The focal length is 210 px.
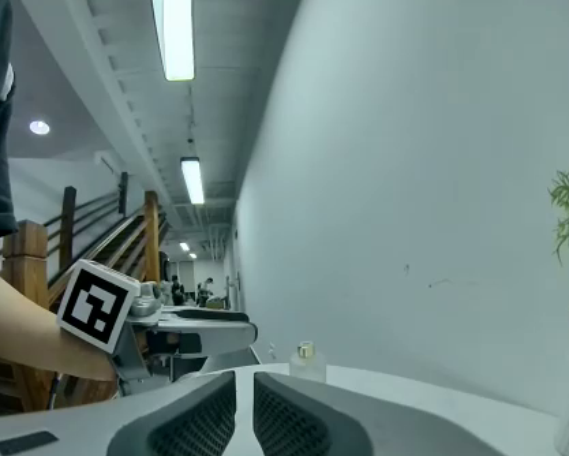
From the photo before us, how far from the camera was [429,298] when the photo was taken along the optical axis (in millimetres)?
375

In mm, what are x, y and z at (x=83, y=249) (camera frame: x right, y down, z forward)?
(-3520, 223, 2595)

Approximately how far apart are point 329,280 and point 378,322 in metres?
0.273

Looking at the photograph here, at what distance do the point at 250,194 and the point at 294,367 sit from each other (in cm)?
197.6

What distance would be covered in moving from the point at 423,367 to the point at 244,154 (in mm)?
2467

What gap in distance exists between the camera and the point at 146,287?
176 mm

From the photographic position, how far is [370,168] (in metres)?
0.560

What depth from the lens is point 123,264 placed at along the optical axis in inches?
66.22

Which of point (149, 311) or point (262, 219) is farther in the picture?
point (262, 219)

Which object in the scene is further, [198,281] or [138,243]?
[198,281]

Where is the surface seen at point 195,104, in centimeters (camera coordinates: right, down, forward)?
(-79.6, -123.3, 178.4)

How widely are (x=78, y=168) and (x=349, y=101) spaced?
4352mm

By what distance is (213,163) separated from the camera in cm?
280.4

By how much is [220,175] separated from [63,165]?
267.7 centimetres

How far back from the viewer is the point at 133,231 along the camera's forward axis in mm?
2033

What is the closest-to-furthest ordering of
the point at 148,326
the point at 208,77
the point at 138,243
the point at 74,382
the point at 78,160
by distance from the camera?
1. the point at 148,326
2. the point at 74,382
3. the point at 208,77
4. the point at 138,243
5. the point at 78,160

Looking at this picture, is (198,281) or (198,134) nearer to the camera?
(198,134)

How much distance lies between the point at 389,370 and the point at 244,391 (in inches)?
14.23

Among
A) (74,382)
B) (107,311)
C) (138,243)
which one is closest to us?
(107,311)

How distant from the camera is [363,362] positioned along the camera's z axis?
0.522 metres

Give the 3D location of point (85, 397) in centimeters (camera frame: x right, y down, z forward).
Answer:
(-138.3, 117.3, 70.8)

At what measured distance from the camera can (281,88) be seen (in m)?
1.176

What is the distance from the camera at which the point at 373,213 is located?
0.551 m
